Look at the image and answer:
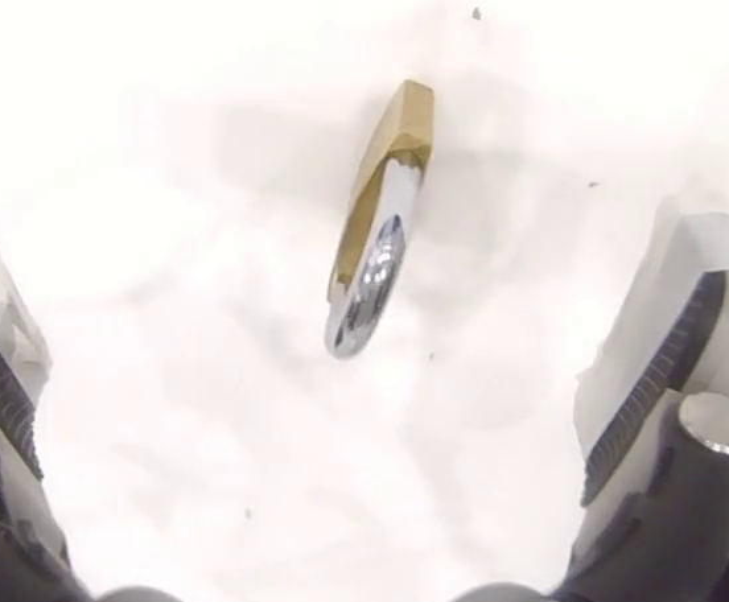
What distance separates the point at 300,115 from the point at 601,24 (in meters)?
0.07

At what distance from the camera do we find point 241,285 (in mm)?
184

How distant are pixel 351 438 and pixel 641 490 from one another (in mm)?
143

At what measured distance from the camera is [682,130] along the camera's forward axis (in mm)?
144

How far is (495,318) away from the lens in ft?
0.59

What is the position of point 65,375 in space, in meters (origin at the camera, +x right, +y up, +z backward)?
(-0.100, -0.025, -0.214)

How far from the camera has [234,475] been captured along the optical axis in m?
0.23

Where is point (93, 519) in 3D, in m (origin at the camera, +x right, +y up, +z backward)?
(-0.108, -0.087, -0.261)

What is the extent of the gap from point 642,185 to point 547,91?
0.03m

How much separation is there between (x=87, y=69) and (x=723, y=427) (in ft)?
0.49

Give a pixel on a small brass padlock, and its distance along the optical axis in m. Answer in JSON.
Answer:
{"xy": [400, 133], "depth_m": 0.120}

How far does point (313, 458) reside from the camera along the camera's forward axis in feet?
0.74

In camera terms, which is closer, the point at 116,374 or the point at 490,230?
the point at 490,230

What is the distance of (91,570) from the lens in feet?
0.93

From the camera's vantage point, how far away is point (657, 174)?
5.94 inches

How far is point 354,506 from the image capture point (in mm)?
237

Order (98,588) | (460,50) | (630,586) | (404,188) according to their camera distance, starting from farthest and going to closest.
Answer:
1. (98,588)
2. (460,50)
3. (404,188)
4. (630,586)

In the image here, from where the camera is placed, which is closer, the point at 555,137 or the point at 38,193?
the point at 555,137
